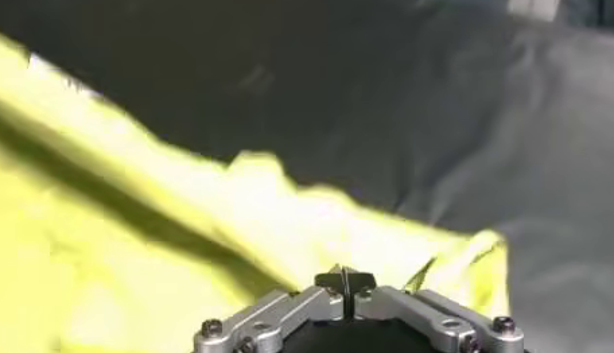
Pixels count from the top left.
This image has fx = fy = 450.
> Can you measure pixel x=178, y=174 to the shirt at x=90, y=228, in cm?
8.6 centimetres
> Give the depth of the shirt at x=90, y=228 relative to the camera. Use cm.
30.2 centimetres
> Estimate the camera's range to pixel x=432, y=35. Use cm.
45.1 centimetres
> Could you estimate how far pixel x=462, y=19 is from the camera, in cm?
46.8 centimetres
> From this vantage point, how far off is pixel x=178, y=174, in cm?
26.6 centimetres
> the depth at pixel x=279, y=73, in cm?
42.6 centimetres
> am i right that pixel x=597, y=86 is further from camera than pixel x=109, y=286
yes
> Let me know the depth of pixel x=372, y=237. Use cm.
28.4 centimetres
